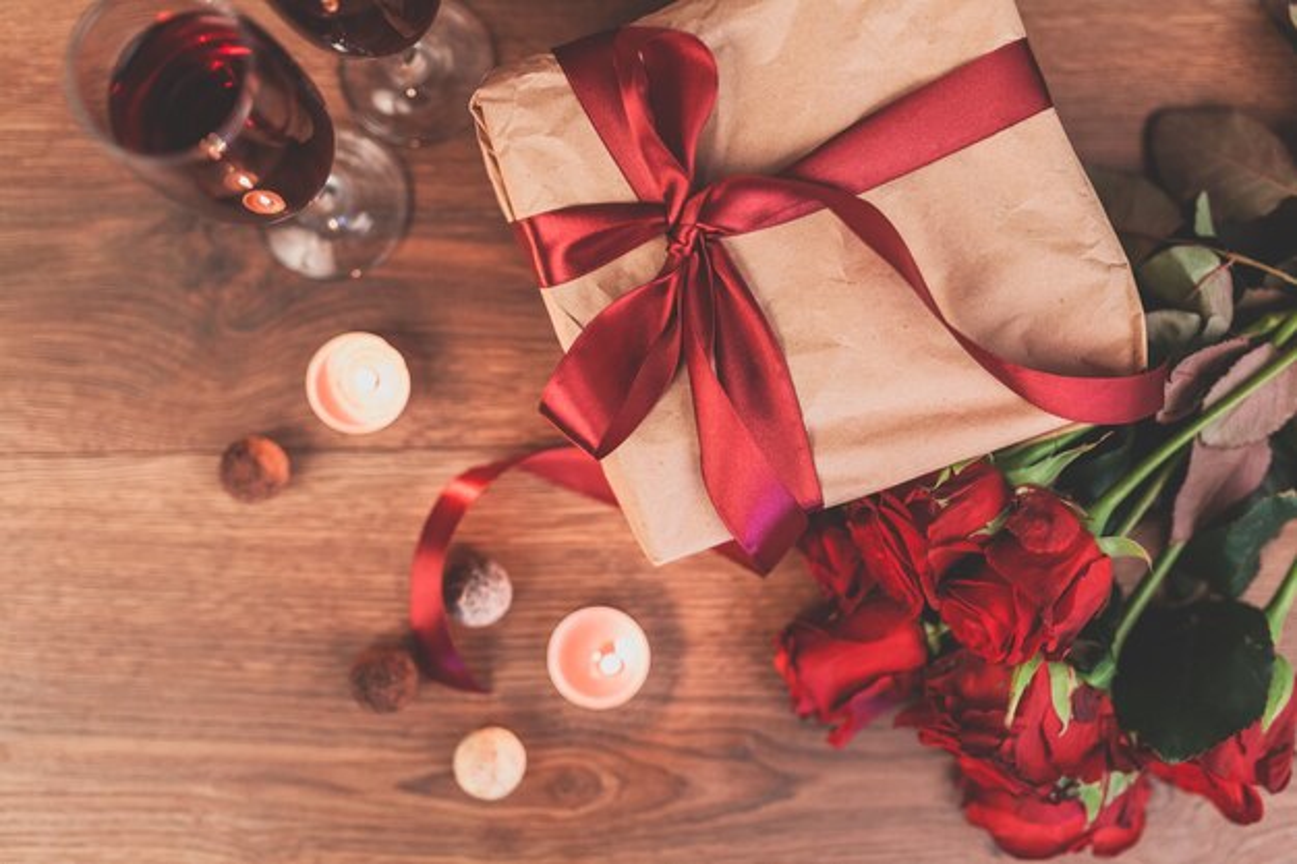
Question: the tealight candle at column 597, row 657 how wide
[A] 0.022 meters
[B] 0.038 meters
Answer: B

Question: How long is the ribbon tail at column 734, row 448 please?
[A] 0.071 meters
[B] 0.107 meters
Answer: B

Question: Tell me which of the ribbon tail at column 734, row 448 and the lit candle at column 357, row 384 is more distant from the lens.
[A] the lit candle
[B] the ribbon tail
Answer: A

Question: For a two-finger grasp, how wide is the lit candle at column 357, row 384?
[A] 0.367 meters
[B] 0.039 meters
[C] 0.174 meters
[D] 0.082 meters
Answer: B

